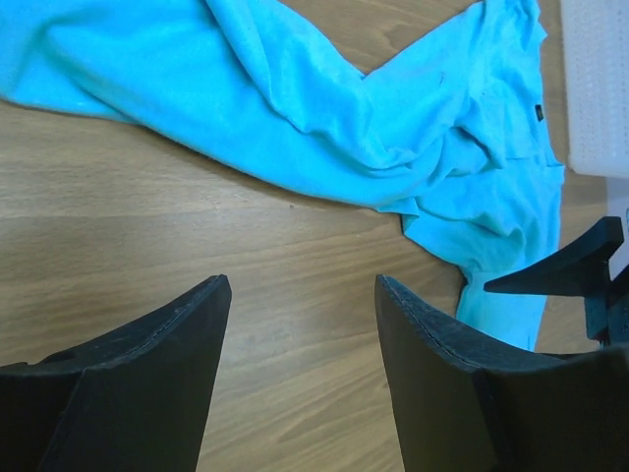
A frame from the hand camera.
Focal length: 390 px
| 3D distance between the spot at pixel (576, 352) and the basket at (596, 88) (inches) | 14 |
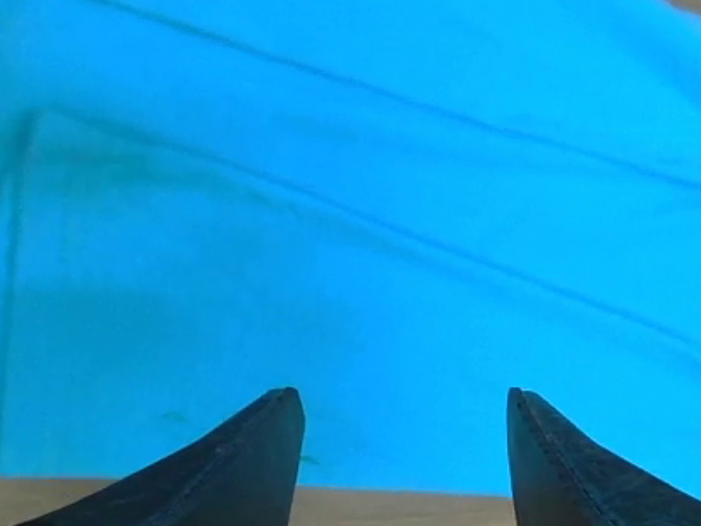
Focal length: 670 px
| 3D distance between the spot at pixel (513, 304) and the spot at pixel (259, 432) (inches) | 8 |
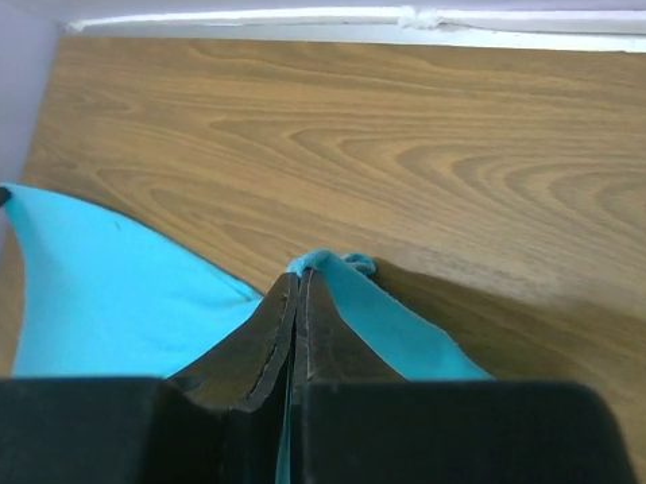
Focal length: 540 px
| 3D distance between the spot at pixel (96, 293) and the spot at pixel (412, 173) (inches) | 13 |
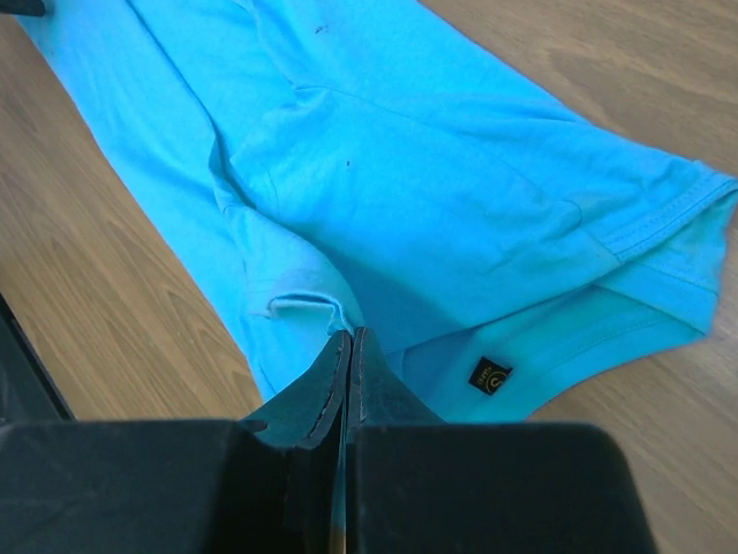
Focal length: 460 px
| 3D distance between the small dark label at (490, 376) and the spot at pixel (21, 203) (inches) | 20 |
